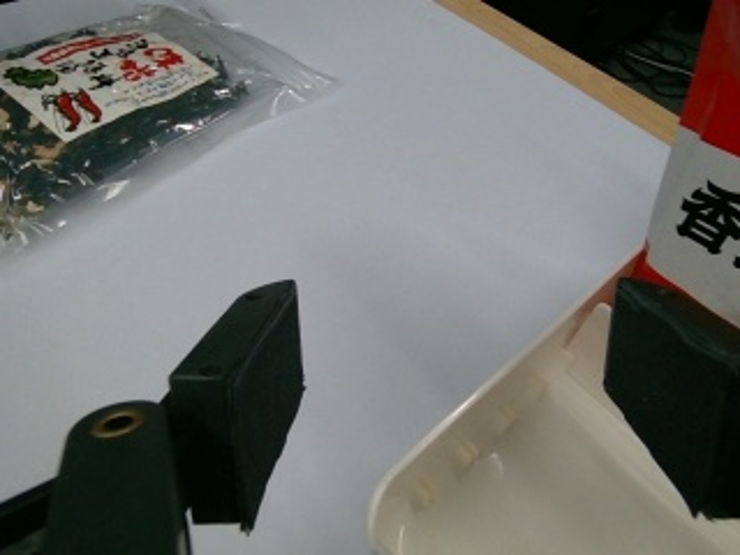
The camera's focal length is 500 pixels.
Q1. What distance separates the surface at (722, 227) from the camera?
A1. The z-distance from the camera to the surface at (722, 227) is 7.5 inches.

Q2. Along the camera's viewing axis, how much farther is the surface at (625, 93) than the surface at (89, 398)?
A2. The extra depth of the surface at (625, 93) over the surface at (89, 398) is 7.6 inches.

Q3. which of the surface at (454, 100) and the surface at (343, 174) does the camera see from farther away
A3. Ranking the surface at (454, 100) and the surface at (343, 174) by depth, the farther comes out as the surface at (454, 100).

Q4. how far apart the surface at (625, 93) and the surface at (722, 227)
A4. In the real scene, the surface at (625, 93) and the surface at (722, 227) are separated by 12.4 inches, point to point.

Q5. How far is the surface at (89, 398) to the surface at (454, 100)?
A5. The direct distance between the surface at (89, 398) and the surface at (454, 100) works out to 12.8 inches.

